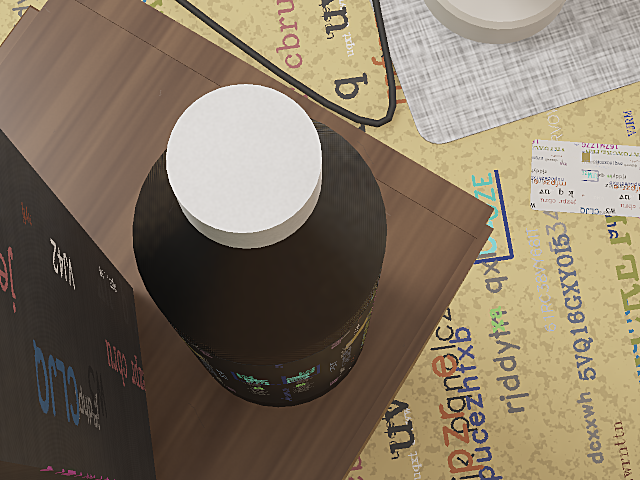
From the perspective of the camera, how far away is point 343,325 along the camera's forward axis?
0.276 meters

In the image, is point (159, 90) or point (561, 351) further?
point (561, 351)

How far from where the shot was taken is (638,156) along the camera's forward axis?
2.808ft

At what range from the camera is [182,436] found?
1.297 feet

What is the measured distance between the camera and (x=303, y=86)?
0.862 m

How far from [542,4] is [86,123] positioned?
506 millimetres

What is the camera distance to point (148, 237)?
0.267 metres

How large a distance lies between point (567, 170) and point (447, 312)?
0.139 metres

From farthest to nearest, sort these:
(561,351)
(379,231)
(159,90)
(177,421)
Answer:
(561,351) → (159,90) → (177,421) → (379,231)

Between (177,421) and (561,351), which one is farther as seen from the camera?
(561,351)

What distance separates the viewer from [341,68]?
2.866 feet

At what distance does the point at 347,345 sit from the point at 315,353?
0.030 meters

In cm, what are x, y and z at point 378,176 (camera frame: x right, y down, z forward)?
(2.1, -2.3, 41.6)

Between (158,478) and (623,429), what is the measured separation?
498 mm

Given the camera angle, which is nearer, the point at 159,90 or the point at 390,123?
the point at 159,90

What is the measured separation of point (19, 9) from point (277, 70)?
0.204 metres

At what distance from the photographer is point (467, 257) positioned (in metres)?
0.410

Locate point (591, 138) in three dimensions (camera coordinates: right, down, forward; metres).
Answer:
(0.201, -0.075, 0.860)

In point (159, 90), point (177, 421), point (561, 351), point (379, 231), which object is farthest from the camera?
point (561, 351)

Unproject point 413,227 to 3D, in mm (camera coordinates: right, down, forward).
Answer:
(33, -4, 412)

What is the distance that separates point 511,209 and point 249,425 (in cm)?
48.8

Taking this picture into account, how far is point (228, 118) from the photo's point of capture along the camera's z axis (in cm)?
22.6

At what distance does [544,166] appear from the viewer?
0.854 meters
